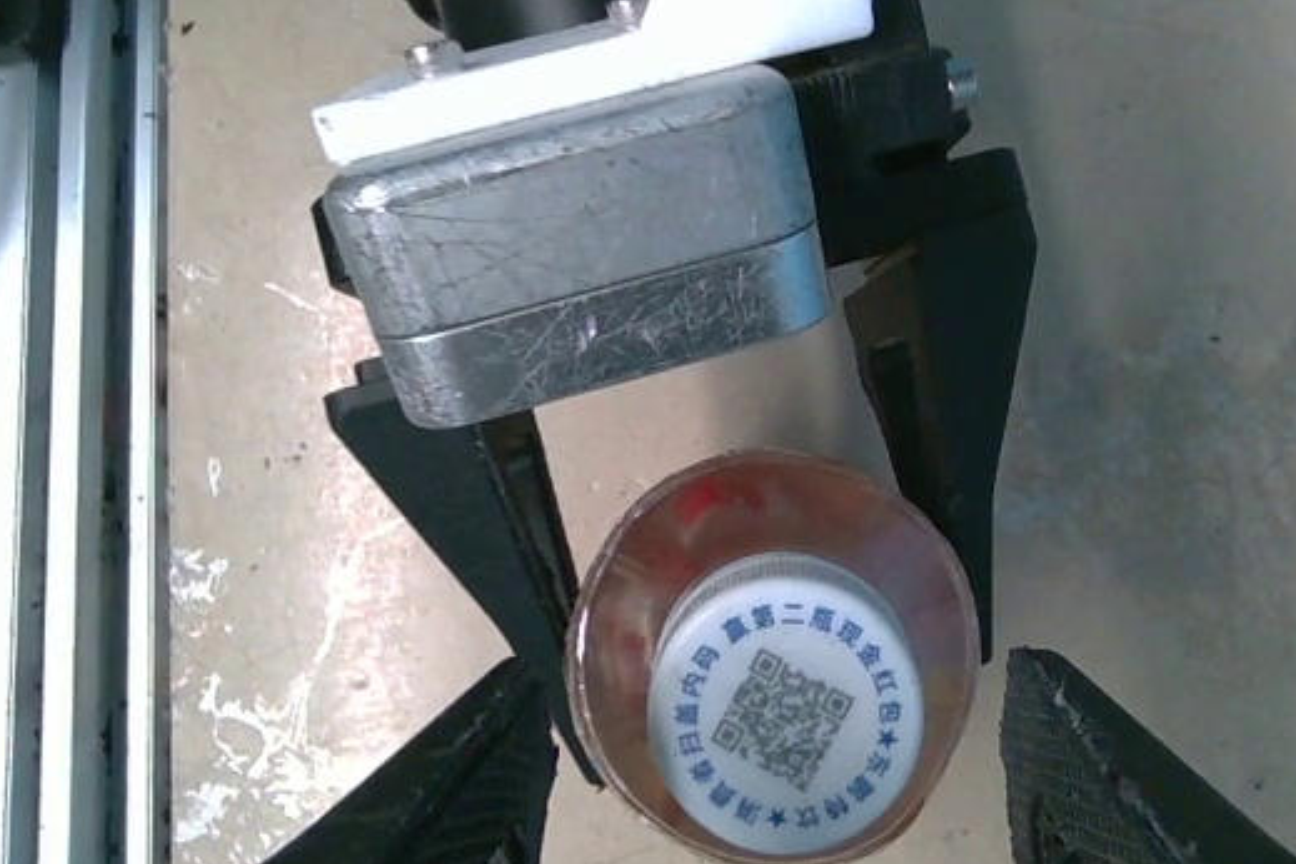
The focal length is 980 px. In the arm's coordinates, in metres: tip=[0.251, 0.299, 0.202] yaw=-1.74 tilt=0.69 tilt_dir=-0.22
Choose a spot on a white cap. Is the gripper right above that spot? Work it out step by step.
White cap: pixel (790, 695)
Going straight down, the gripper lands at: (774, 683)
Error right in the picture ≈ 0.001 m
Error up in the picture ≈ -0.002 m
Picture right, in the arm's axes = (cos(yaw), sin(yaw)) = (cos(-1.74), sin(-1.74)) = (-0.168, -0.986)
Picture up, in the arm's axes = (-sin(yaw), cos(yaw)) = (0.986, -0.168)
Move = error right × picture right + error up × picture up = 0.001 × (-0.168, -0.986) + (-0.002) × (0.986, -0.168) = (-0.002, -0.001) m
New position = tip + move = (0.251, 0.299) + (-0.002, -0.001) = (0.249, 0.298) m
Length of the move = √((-0.002)² + (-0.001)²) = 0.002 m
Lined up (within 0.02 m)? 0.002 < 0.02, so yes
